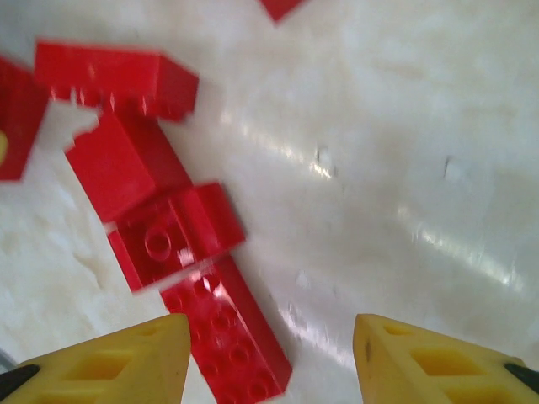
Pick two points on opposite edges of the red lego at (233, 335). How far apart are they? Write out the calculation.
Physical span ≈ 3.5 cm
Edges: (194, 357), (264, 319)
Span in the image = √((264 - 194)² + (357 - 319)²) = 80 px
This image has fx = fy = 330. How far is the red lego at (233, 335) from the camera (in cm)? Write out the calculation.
Depth = focal length × physical span / span in the image = 330 × 3.5 / 80 = 14.4 cm
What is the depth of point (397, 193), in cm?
13.8
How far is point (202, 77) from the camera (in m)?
0.157
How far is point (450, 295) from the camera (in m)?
0.135
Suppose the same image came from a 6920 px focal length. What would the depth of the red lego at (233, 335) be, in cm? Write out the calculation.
Depth = focal length × physical span / span in the image = 6920 × 3.5 / 80 = 302.8 cm
